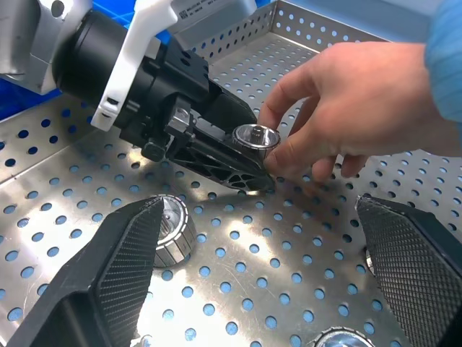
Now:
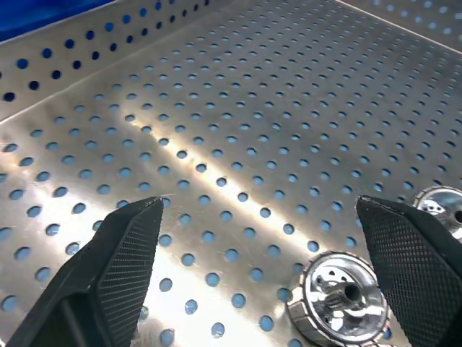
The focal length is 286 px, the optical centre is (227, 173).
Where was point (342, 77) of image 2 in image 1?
hidden
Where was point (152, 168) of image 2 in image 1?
hidden
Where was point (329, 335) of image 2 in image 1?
out of view
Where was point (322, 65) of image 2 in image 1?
hidden
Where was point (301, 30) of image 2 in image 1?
hidden
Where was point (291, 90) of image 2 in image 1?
hidden
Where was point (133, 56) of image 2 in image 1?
hidden
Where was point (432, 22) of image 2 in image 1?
hidden
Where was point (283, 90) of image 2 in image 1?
hidden
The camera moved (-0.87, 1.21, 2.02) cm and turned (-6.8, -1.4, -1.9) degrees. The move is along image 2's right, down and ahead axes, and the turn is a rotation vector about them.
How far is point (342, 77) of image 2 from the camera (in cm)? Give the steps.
In image 1: hidden, so can't triangulate
Depth by eye ≈ 25.0 cm
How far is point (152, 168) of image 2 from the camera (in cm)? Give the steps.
In image 1: hidden, so can't triangulate
Depth by eye ≈ 17.3 cm
